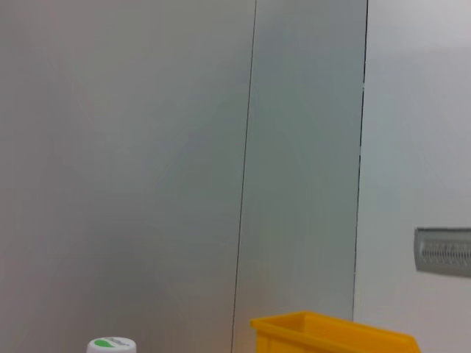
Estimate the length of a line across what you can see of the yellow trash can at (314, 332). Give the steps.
Actual size ≈ 19.7 cm
Edges: (255, 332), (394, 332)
Size in the image = 394 - 255 = 139 px
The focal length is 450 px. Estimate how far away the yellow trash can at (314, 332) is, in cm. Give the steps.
Depth = focal length · actual size / size in the image = 450 · 19.7 / 139 = 63.8 cm
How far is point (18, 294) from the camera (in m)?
0.46
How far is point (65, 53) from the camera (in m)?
0.50
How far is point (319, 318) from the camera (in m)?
0.72
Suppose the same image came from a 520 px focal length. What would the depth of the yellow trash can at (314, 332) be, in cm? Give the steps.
Depth = focal length · actual size / size in the image = 520 · 19.7 / 139 = 73.7 cm
